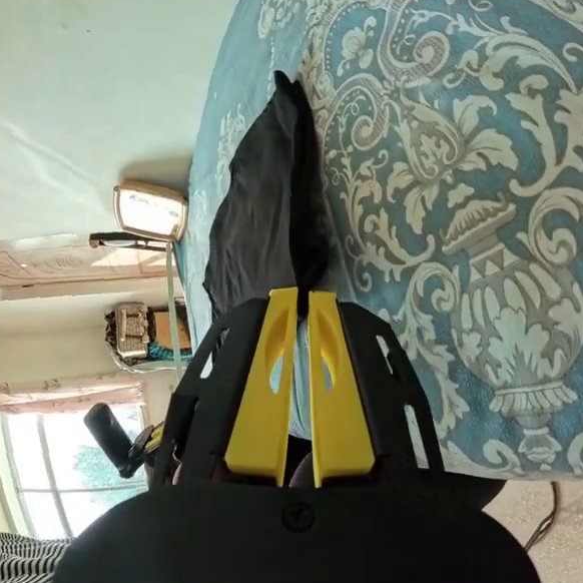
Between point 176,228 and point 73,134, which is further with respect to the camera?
point 176,228

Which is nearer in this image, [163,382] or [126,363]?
[126,363]

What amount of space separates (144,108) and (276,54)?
27.61 inches

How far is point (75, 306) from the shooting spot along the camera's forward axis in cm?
226.0

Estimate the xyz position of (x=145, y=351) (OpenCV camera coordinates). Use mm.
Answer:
(-1396, 557, 2439)

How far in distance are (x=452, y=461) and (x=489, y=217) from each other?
13.8 cm

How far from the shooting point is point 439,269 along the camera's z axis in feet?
0.469

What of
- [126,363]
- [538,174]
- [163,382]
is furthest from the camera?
[163,382]

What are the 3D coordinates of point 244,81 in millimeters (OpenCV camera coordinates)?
(-94, -413, 462)

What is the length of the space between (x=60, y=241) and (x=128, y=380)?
6.486ft

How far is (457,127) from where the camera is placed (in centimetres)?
12.2

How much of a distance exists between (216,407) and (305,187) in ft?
0.771

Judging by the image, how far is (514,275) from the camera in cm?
10.2

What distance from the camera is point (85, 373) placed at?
266.3cm

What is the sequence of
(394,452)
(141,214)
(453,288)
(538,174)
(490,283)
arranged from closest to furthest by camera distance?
(394,452) → (538,174) → (490,283) → (453,288) → (141,214)

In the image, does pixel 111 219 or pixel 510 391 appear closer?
pixel 510 391

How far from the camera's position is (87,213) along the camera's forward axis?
1203 millimetres

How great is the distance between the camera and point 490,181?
0.360 ft

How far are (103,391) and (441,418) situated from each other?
356.1cm

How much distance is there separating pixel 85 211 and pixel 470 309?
1.611 metres

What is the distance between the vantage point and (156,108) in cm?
78.0

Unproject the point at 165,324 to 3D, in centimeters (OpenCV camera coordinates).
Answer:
(-126.5, 31.8, 264.8)

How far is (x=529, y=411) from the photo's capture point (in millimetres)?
91
